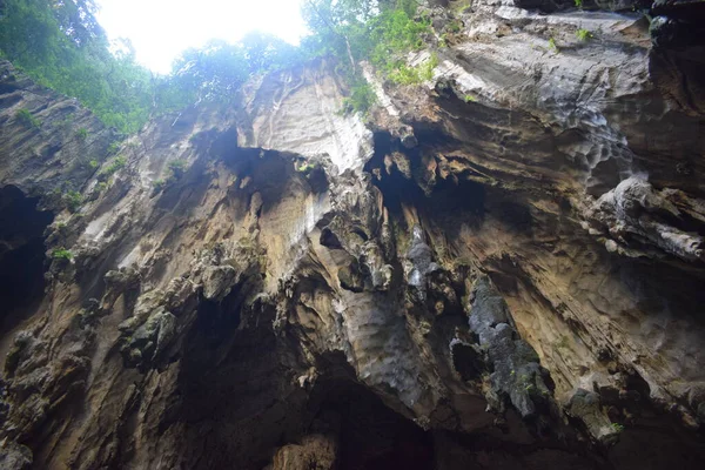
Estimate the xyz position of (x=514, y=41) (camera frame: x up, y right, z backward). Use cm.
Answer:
(409, 342, -697)

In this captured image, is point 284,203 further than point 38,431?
Yes

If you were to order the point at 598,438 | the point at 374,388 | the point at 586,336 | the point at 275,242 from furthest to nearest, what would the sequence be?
1. the point at 275,242
2. the point at 374,388
3. the point at 586,336
4. the point at 598,438

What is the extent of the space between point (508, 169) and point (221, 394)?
10513mm

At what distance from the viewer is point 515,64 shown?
6641 millimetres

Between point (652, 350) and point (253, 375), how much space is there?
9.97m

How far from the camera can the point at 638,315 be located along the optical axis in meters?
5.31

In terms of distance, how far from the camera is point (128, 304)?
10133 mm

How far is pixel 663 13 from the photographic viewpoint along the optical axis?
3.91 metres

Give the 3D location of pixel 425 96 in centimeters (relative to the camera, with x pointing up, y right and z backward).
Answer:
(366, 195, -873)

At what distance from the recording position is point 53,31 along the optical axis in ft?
52.7

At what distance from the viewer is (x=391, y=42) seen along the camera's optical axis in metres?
10.9

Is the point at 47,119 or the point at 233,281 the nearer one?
the point at 233,281

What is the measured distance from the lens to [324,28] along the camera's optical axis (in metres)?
14.4

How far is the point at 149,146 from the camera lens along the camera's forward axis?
13.5 metres

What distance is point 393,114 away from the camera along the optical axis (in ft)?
32.0

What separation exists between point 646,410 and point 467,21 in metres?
9.38

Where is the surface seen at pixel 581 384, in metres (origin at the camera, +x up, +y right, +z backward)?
(-2.56, 3.90, -5.62)

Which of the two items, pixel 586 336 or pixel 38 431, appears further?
pixel 38 431

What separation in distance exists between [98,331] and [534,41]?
43.1 feet

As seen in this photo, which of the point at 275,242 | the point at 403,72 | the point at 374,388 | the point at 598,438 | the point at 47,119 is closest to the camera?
the point at 598,438

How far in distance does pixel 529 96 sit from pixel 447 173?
2.59 metres

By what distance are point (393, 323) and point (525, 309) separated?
2.99 m
